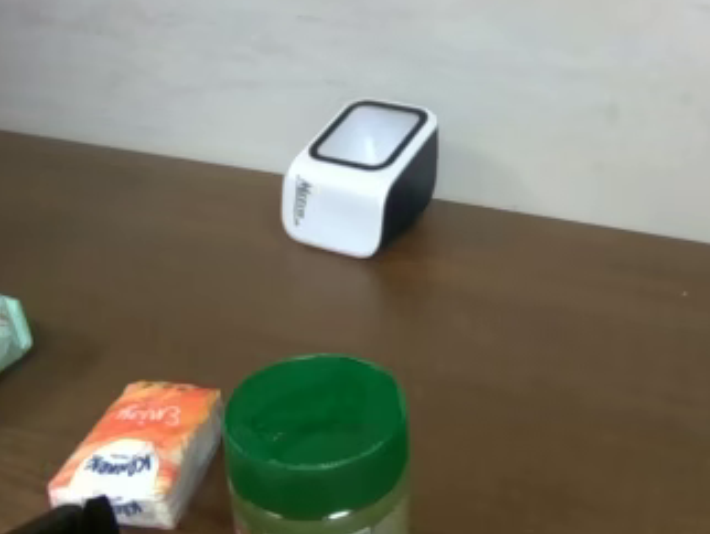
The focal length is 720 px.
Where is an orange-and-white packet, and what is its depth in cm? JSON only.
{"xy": [137, 464], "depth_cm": 31.1}
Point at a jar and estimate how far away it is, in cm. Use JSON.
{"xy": [318, 420], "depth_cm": 25.0}
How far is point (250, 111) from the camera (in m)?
0.684
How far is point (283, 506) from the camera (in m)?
0.240
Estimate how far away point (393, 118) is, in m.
0.585
